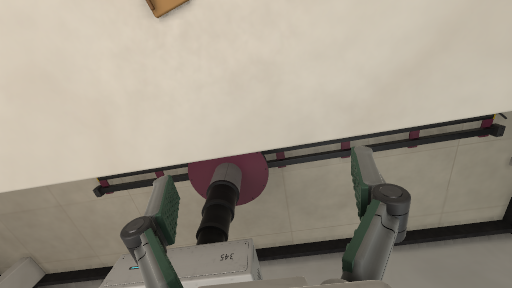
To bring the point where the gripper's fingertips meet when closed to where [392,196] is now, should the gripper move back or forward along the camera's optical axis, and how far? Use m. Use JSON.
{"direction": "back", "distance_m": 0.065}

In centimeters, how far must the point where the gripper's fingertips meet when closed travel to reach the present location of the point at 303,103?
36.4

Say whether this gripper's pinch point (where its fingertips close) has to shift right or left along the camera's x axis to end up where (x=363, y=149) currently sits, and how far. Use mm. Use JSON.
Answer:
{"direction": "right", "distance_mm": 71}

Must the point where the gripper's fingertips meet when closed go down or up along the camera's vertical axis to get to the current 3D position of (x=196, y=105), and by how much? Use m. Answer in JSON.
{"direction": "up", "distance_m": 0.119}

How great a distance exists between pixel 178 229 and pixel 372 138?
5.489ft

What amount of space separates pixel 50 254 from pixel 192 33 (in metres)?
2.580

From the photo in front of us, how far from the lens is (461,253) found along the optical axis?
4.866 feet

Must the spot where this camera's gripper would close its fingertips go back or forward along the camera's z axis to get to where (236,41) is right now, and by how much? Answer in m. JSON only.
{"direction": "forward", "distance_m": 0.272}

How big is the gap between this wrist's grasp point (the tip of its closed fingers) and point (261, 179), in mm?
1022

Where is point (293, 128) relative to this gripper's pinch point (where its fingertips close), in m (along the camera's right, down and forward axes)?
(0.093, -0.064, 0.350)

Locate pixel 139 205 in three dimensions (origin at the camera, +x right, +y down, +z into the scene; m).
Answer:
(-0.934, 0.493, 1.581)

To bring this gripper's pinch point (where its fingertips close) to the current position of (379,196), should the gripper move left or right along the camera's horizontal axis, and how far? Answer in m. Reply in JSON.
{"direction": "right", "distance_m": 0.056}

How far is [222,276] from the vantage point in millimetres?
448

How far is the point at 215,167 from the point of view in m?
1.132

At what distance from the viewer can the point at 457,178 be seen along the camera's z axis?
144.7 centimetres

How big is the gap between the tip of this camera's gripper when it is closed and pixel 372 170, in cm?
7.7

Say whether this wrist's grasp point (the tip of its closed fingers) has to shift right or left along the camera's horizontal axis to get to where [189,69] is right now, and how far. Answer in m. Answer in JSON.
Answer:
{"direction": "left", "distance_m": 0.156}

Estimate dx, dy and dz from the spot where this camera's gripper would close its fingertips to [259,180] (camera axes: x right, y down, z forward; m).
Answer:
(0.017, 0.192, 1.008)

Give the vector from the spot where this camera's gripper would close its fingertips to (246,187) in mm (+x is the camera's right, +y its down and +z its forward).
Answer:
(-60, 238, 1029)

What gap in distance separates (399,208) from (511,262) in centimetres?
228.4
